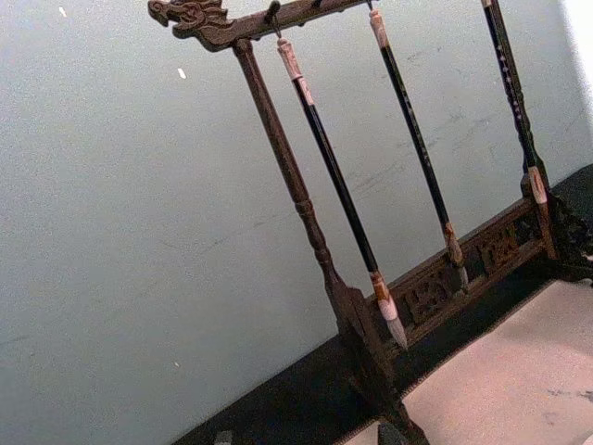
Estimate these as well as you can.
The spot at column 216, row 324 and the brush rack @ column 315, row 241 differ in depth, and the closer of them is the brush rack @ column 315, row 241.
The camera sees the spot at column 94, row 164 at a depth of 0.354 m.
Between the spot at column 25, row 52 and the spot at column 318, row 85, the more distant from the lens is the spot at column 318, row 85.
